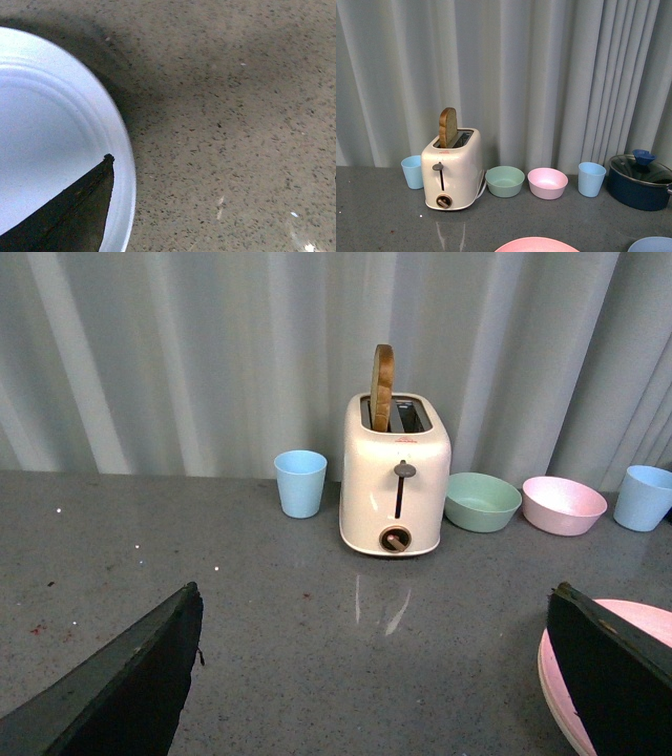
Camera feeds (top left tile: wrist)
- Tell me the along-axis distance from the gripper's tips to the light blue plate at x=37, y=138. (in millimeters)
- Approx. 85 millimeters.
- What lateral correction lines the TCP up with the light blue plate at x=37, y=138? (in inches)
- Left by 5 inches.
